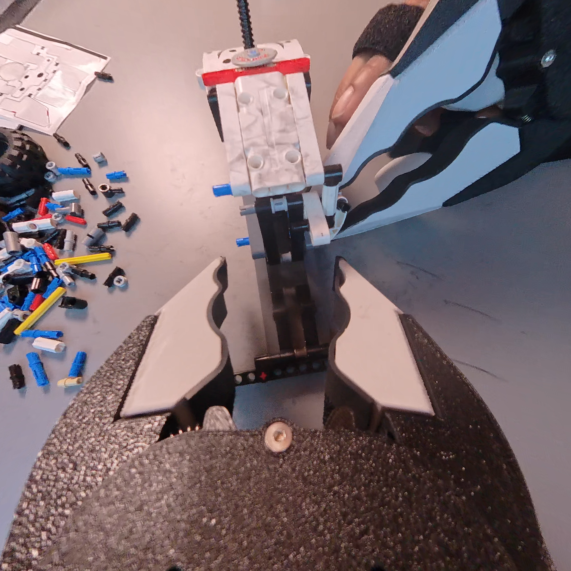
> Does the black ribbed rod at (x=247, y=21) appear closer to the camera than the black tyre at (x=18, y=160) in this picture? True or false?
true
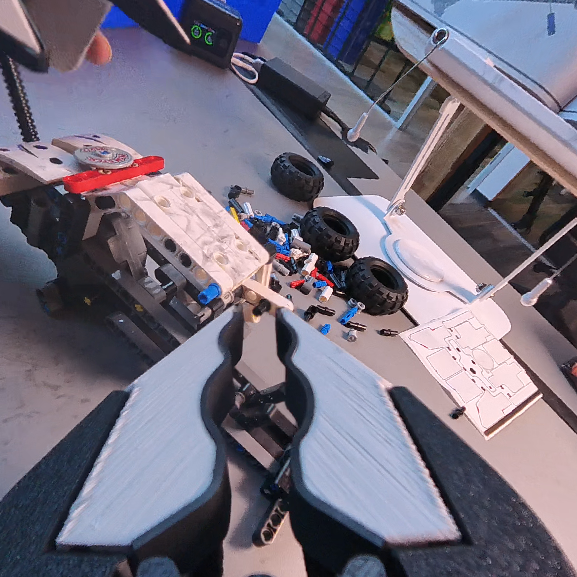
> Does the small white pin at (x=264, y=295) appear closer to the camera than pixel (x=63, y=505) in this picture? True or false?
false
